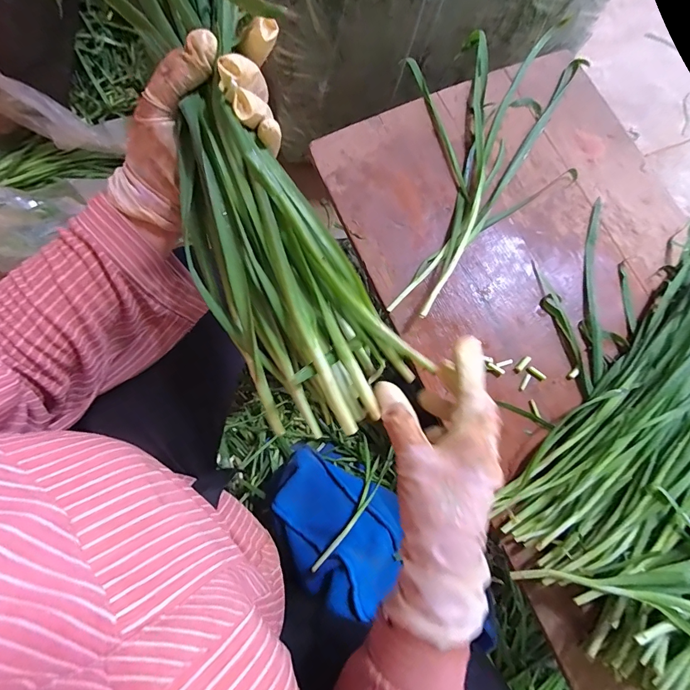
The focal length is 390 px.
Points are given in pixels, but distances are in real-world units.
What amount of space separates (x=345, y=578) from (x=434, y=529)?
27.5 cm

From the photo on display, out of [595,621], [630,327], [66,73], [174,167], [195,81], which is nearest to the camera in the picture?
[195,81]

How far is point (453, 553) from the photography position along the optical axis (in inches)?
9.22

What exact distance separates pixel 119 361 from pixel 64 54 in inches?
31.20

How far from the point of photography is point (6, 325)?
0.889 ft

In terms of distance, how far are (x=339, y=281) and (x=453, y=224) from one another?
0.991 ft

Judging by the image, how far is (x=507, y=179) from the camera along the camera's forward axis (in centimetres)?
52.3

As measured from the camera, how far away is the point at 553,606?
0.425 meters

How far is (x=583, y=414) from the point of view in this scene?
439mm

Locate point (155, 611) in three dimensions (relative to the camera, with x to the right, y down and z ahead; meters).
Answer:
(-0.093, 0.130, 0.189)

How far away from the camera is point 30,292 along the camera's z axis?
27.4 cm

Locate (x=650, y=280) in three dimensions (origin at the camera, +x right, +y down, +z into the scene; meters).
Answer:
(0.393, -0.082, 0.502)

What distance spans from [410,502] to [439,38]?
2.289ft

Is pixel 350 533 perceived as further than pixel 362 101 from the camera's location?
No

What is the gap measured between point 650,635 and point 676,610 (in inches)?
1.39

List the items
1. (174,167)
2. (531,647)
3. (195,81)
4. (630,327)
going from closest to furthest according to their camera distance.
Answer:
(195,81)
(174,167)
(630,327)
(531,647)

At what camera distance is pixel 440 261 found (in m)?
0.492

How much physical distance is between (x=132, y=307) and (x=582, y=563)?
19.24 inches

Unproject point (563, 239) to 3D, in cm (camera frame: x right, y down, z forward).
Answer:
(28.9, -13.9, 51.4)

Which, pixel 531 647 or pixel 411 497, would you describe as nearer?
pixel 411 497

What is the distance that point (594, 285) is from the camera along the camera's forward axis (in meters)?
0.496

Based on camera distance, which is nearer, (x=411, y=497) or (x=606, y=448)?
(x=411, y=497)

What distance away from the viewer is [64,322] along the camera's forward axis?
0.282m
